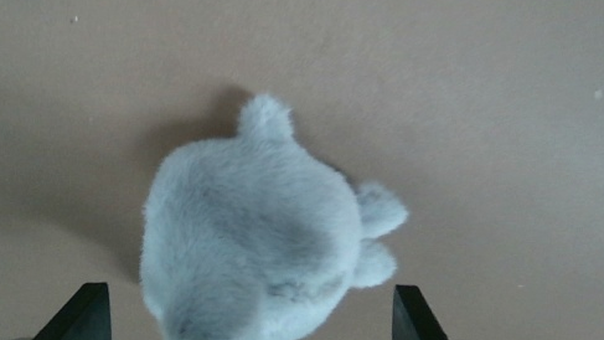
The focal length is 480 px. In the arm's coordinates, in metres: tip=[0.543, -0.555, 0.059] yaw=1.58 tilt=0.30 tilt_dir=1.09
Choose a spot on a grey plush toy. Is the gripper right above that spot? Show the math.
Grey plush toy: pixel (253, 243)
Where the gripper would land: (251, 312)
Error right in the image: about 0.004 m
Error up in the image: about 0.019 m
Image right, in the arm's axes = (cos(yaw), sin(yaw)) = (cos(1.58), sin(1.58)) = (-0.009, 1.000)
Image up, in the arm's axes = (-sin(yaw), cos(yaw)) = (-1.000, -0.009)
Move = error right * image right + error up * image up = 0.004 * (-0.009, 1.000) + 0.019 * (-1.000, -0.009) = (-0.019, 0.004) m
Goal = tip + move = (0.543, -0.555) + (-0.019, 0.004) = (0.524, -0.551) m
Length of the move = sqrt((-0.019)^2 + 0.004^2) = 0.019 m
Lined up (within 0.02 m)? 0.019 < 0.02, so yes
